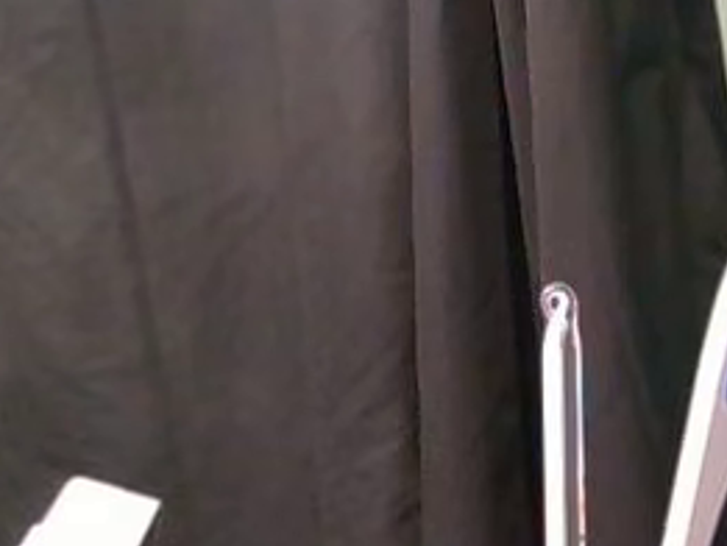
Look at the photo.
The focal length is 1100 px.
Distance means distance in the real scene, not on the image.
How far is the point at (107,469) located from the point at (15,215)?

Approx. 0.30 m.

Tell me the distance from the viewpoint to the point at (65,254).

Approx. 1.26 m.

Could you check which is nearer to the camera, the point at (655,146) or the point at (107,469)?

The point at (655,146).

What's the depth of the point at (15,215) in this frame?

Approx. 1.27 m.

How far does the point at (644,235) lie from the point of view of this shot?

Approx. 0.92 m.

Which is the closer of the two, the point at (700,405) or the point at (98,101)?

The point at (700,405).

